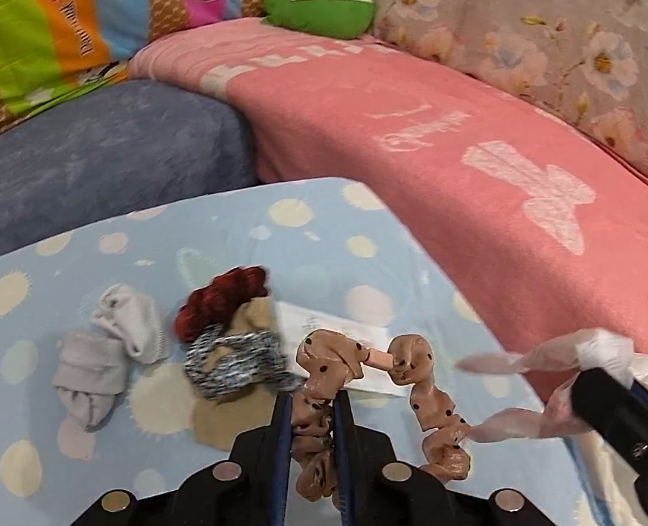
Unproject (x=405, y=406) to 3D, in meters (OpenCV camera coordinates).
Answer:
(0.066, 0.113, 0.272)

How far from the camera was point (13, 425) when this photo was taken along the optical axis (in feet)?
0.648

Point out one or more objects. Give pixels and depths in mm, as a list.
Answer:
- blue patterned scrunchie [233,366]: 225 mm
- counter [11,455]: 180 mm
- tan dotted scrunchie [320,377]: 117 mm
- red scrunchie [221,300]: 263 mm
- grey sock [95,371]: 209 mm

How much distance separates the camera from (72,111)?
0.624m

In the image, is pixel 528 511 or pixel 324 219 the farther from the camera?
pixel 324 219

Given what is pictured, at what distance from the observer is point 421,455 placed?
0.799ft

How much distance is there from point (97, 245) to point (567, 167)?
2.549 ft

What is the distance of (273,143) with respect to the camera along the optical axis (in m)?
0.626

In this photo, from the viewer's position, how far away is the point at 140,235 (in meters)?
0.362

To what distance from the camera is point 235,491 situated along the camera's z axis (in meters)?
0.068

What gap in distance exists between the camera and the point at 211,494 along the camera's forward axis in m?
0.064

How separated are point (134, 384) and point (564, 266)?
0.474 metres

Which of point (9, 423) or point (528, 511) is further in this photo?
point (9, 423)

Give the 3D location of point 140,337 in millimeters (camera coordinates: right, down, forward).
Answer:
(-130, 50, 234)

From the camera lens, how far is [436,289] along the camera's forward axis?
1.209ft

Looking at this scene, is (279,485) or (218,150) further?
(218,150)

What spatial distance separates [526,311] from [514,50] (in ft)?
2.606

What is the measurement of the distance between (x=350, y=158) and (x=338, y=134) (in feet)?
0.137
